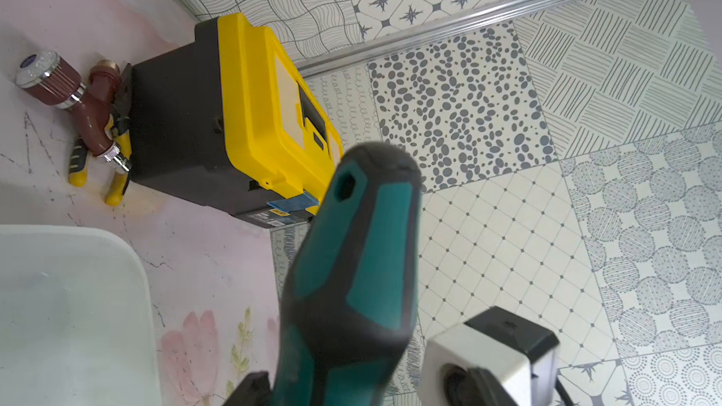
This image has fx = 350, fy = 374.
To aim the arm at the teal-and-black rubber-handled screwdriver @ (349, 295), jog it 0.2 in left and 1.5 in up.
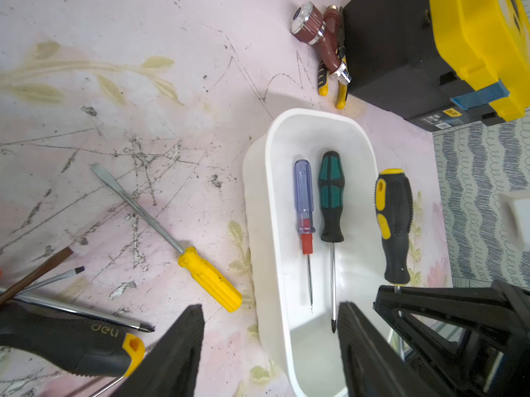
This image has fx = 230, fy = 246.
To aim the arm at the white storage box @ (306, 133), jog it 1.6 in right and 0.8 in up.
